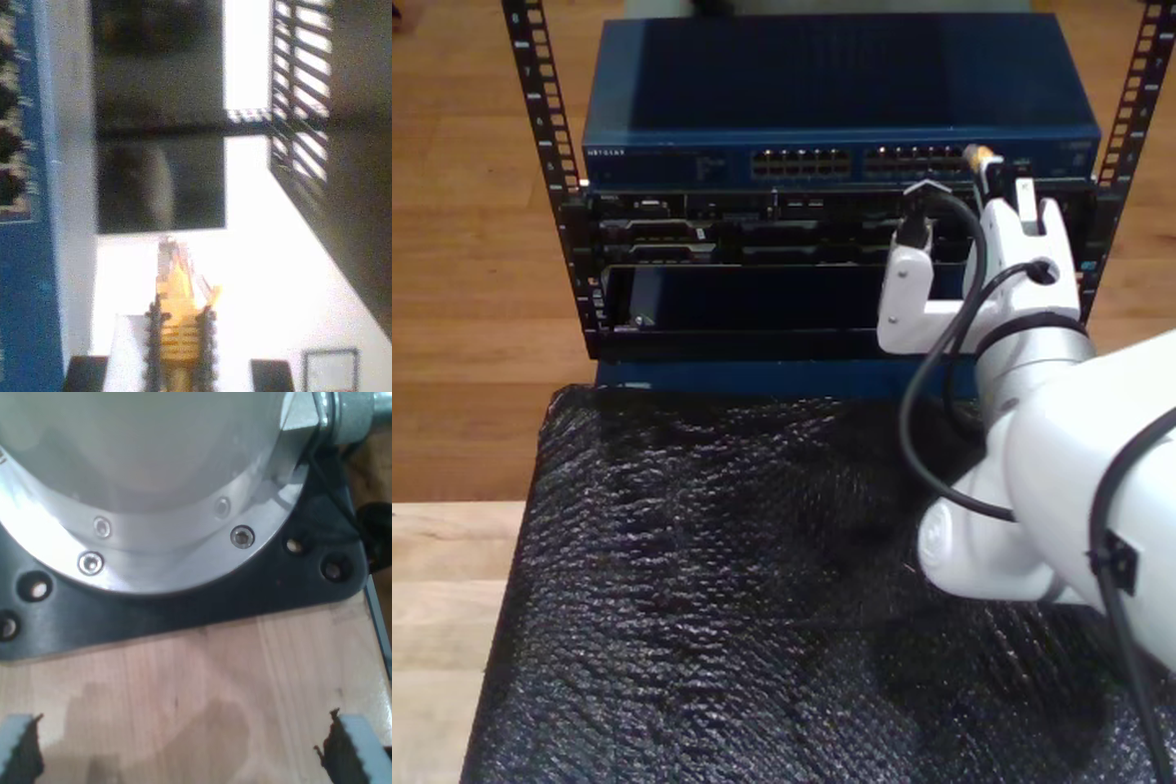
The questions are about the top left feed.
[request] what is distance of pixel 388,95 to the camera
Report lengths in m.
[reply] 0.353
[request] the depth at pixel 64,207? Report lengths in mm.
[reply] 240
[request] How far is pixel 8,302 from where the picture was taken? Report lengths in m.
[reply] 0.233
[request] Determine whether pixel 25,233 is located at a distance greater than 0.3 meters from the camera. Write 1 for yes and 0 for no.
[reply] 0
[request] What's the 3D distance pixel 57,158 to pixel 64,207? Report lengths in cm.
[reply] 2.3
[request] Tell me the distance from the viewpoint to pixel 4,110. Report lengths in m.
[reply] 0.215
